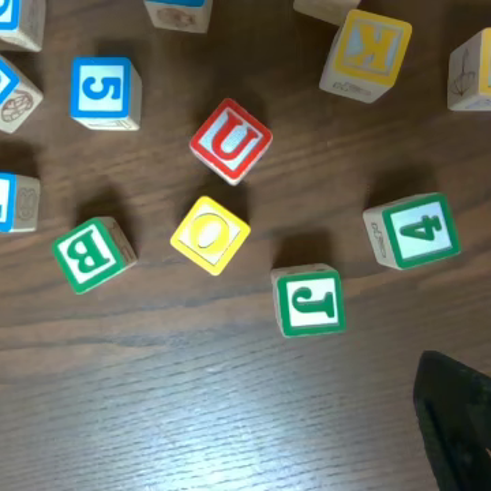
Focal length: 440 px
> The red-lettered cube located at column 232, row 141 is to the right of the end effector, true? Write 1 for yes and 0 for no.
1
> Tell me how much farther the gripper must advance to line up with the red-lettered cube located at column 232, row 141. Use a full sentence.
Depth-wise, along the approach, the red-lettered cube located at column 232, row 141 lies in front of the fingers by 0.145 meters.
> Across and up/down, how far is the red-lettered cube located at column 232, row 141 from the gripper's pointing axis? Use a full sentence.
The sideways and vertical offset from the gripper's axis to the red-lettered cube located at column 232, row 141 is 0.024 meters to the right and 0.027 meters up.
